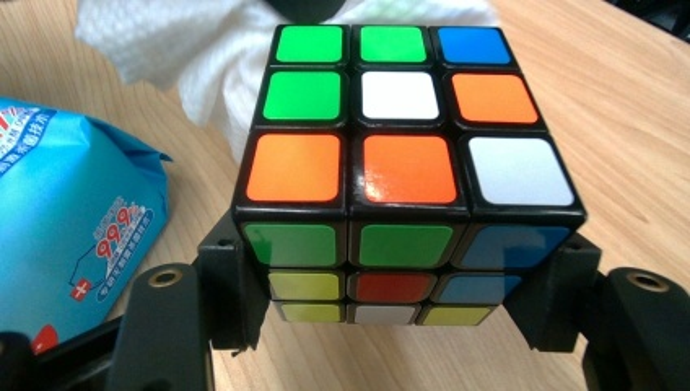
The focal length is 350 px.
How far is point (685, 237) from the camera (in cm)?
17.7
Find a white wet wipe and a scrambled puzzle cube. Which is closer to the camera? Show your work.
White wet wipe: at (196, 49), depth ≈ 11.4 cm
Scrambled puzzle cube: at (402, 153), depth ≈ 5.6 cm
Depths: 5.6 < 11.4
Answer: scrambled puzzle cube
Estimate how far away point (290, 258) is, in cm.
6.3
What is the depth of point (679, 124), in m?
0.227
